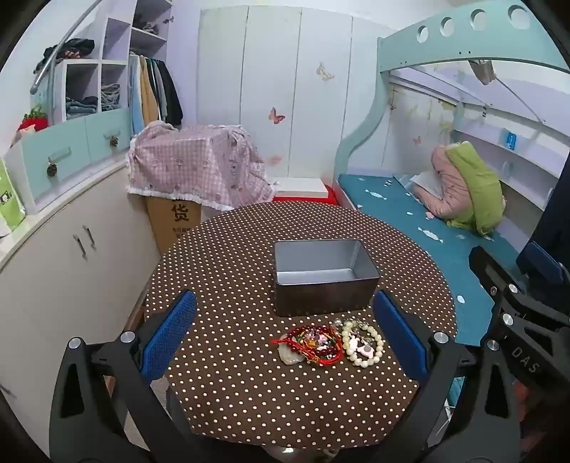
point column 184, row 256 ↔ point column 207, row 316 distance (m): 0.155
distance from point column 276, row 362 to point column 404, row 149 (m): 1.916
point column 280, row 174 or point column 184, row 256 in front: point column 184, row 256
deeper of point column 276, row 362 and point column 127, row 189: point column 127, row 189
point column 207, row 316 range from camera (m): 0.285
